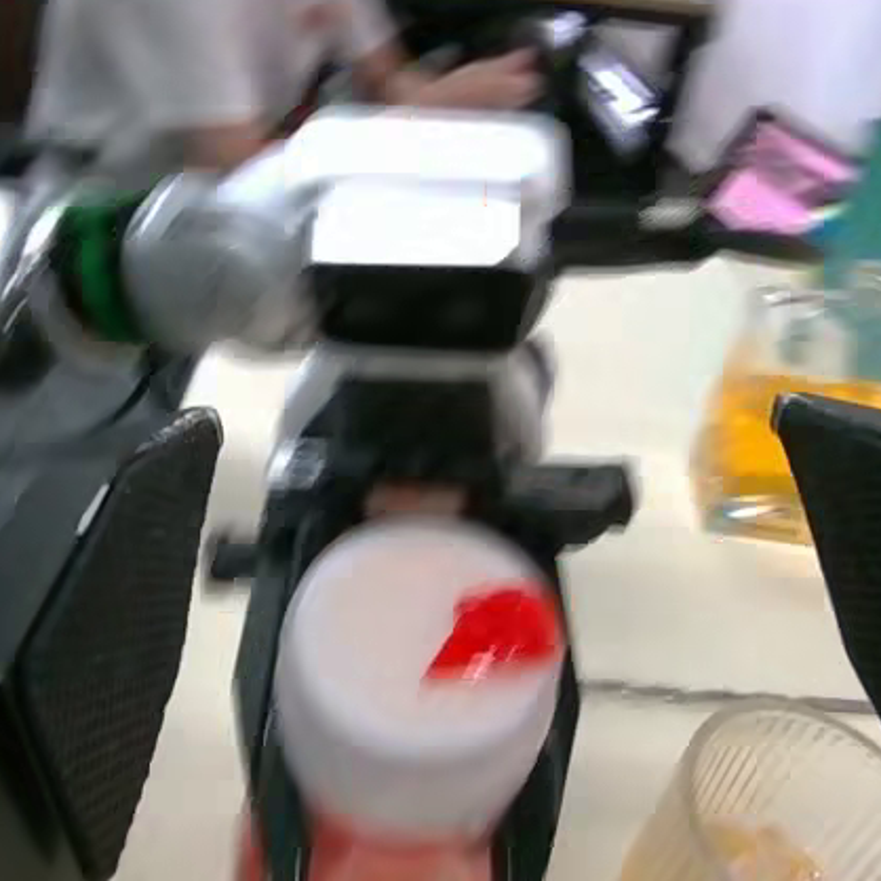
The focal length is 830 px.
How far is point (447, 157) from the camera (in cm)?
14.5
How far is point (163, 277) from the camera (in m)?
0.263
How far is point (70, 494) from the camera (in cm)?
7.3
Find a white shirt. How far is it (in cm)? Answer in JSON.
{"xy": [188, 22], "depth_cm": 86.3}
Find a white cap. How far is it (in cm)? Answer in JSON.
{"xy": [407, 755], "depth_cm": 9.7}
